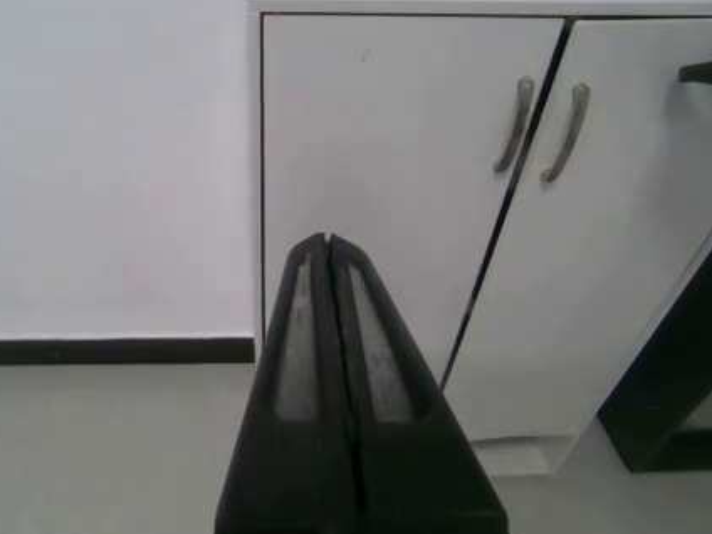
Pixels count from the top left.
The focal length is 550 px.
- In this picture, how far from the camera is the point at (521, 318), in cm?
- 73.4 centimeters.
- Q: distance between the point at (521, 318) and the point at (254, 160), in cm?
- 41.7 centimeters.
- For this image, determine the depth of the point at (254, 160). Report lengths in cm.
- 49.4 centimeters.
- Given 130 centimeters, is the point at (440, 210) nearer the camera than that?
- Yes.
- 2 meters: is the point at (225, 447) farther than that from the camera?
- No.
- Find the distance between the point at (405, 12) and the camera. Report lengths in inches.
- 17.4 inches.
